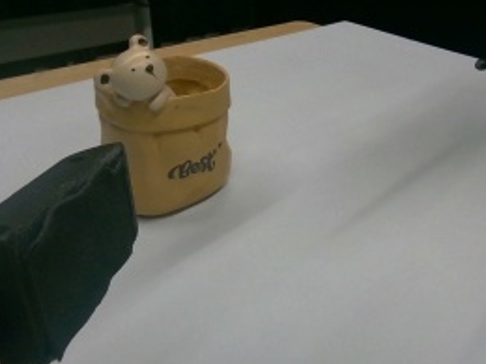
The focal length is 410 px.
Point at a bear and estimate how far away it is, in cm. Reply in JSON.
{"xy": [131, 83], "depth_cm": 19.5}
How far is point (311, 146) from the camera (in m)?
0.342
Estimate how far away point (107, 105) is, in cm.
21.4
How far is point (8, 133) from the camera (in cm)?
31.8
